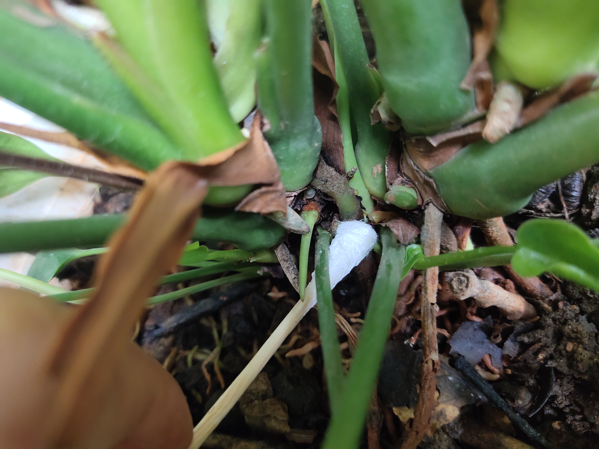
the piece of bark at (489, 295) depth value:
66 millimetres
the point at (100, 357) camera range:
34 millimetres
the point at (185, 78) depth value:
45 millimetres
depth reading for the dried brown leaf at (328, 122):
66 millimetres
